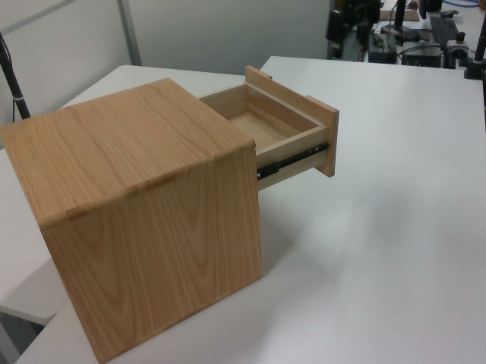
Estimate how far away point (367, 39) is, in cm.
104.4
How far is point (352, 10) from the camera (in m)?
0.958
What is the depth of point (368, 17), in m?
0.996
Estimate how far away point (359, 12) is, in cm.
97.5
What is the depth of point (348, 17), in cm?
95.8
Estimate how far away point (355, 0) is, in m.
0.933
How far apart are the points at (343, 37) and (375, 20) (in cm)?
11.0
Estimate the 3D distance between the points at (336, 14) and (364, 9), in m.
0.080
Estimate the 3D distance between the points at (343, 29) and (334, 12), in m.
0.047
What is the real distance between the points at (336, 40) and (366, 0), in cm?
9.5
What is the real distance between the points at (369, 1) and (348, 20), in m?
0.055
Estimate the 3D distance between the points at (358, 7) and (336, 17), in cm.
6.1
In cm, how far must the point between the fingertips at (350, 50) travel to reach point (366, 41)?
4.6
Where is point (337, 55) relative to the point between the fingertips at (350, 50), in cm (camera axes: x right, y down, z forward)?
-3.6, 2.2, -3.6
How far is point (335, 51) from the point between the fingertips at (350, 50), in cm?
5.6
